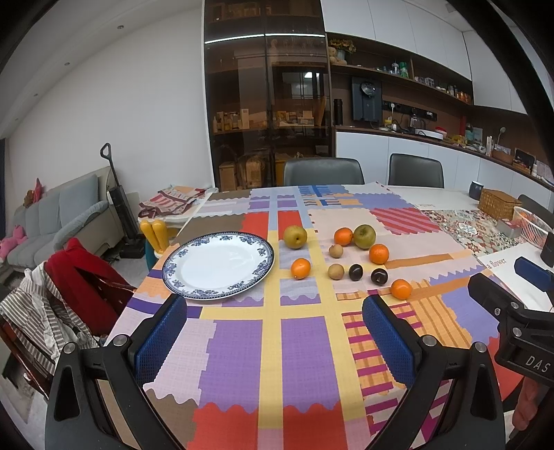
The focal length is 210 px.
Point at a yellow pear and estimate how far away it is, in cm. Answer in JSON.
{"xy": [295, 236], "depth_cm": 41.9}
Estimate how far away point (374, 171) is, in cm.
132.4
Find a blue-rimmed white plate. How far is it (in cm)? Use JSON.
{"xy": [184, 287], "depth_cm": 32.9}
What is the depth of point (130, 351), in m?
0.056
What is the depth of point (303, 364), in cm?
21.7
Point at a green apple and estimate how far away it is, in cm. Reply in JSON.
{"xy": [364, 236], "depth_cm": 40.0}
